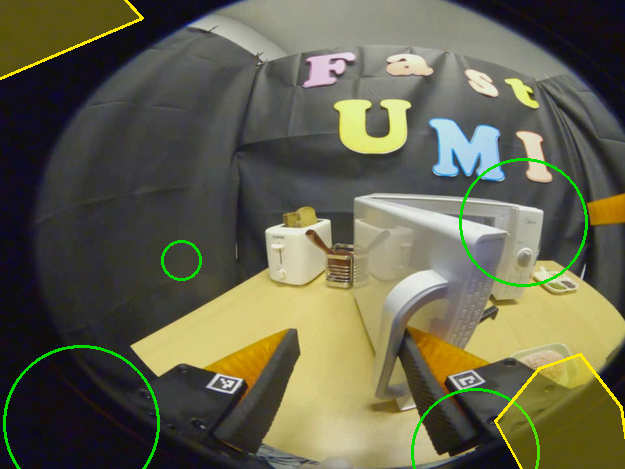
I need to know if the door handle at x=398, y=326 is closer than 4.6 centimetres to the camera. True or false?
false
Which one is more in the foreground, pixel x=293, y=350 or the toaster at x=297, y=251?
pixel x=293, y=350
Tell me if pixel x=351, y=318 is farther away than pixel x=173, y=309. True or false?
false
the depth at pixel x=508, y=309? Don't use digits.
thirty-one centimetres
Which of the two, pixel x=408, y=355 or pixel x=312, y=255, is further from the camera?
pixel x=312, y=255
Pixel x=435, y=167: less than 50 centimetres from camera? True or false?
false
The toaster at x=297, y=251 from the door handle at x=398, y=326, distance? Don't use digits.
forty-six centimetres
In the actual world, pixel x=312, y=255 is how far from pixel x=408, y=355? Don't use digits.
fifty centimetres
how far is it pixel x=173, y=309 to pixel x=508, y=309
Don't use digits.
one hundred seventeen centimetres
